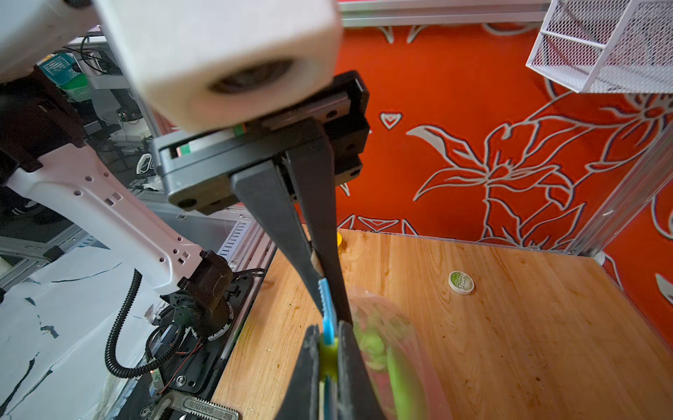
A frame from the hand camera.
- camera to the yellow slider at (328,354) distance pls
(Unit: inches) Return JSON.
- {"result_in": 3.5}
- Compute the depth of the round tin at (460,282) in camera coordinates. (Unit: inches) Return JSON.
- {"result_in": 19.1}
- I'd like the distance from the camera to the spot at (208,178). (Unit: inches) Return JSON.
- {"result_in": 3.9}
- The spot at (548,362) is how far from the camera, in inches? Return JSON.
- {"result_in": 14.9}
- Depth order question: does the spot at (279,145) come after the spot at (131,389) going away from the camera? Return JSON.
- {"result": false}
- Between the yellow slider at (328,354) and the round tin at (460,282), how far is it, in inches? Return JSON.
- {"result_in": 19.3}
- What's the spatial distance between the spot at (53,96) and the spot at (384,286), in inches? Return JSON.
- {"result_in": 21.1}
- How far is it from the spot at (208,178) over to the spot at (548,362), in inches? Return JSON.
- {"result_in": 21.6}
